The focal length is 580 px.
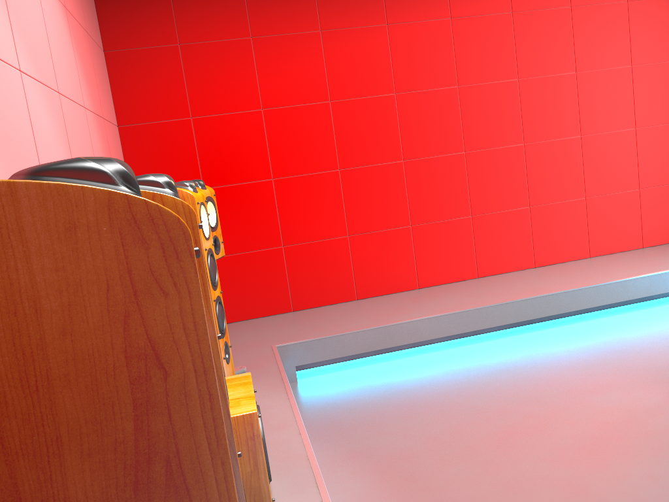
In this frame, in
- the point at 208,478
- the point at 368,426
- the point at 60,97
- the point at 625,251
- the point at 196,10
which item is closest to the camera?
the point at 208,478

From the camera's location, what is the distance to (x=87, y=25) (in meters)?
3.47

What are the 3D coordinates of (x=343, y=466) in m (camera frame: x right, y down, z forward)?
(0.04, 0.93, 2.50)

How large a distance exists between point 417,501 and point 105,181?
202cm

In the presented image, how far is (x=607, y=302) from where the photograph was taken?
13.0 ft

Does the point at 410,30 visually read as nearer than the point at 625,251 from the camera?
Yes

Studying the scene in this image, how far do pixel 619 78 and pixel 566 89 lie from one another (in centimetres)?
48

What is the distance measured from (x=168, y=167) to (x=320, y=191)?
109 cm

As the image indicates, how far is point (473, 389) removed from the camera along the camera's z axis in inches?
123

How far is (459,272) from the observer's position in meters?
4.58

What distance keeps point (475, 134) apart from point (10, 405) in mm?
4405

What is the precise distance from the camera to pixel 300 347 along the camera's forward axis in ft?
11.7

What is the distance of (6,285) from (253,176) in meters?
3.85

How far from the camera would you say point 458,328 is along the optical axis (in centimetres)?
377

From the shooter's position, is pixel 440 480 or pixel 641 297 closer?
pixel 440 480

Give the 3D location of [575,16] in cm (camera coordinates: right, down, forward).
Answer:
(189, -183, 453)

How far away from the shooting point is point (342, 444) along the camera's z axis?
270 cm

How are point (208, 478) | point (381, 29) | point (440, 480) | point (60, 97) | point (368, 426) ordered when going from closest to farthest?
point (208, 478), point (440, 480), point (60, 97), point (368, 426), point (381, 29)

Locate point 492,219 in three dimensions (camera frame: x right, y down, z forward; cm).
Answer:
(126, -25, 459)

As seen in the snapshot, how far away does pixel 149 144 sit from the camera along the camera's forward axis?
403 cm

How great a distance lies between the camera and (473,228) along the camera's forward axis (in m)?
4.57

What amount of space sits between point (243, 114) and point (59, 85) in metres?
1.70
